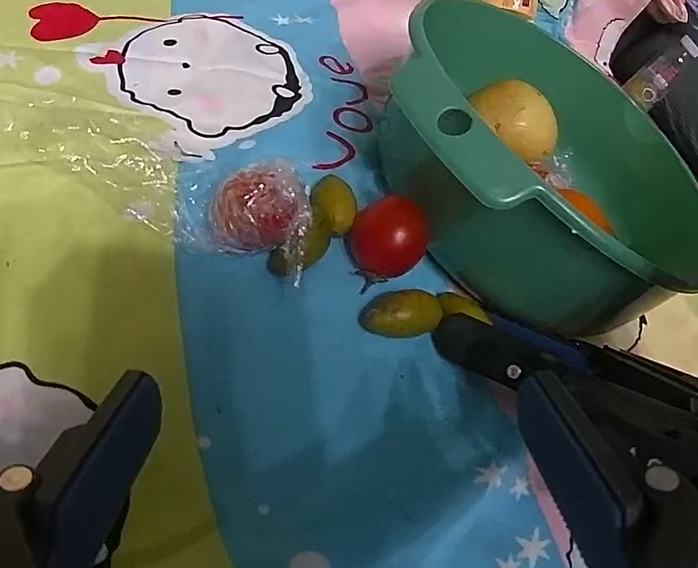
Relative to the surface at [487, 141], the surface at [504, 34] is further back by 113 millimeters.
The surface at [150, 364] and the surface at [487, 141] sit about 131 millimeters from each other.
In the comparison between the surface at [590, 524] and the surface at [443, 234], the closer to the camera is the surface at [590, 524].
